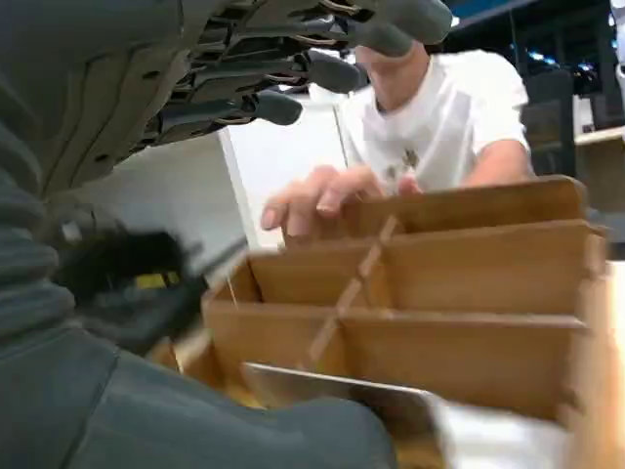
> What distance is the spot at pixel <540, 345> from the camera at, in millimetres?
136 millimetres.
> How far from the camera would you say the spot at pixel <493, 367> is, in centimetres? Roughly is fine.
15 centimetres.
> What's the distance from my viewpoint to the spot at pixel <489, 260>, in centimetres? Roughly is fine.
19 centimetres.
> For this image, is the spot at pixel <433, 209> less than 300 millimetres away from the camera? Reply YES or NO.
YES.
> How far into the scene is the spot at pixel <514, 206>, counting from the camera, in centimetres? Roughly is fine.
19 centimetres.
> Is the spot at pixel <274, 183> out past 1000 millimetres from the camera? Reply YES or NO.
NO.
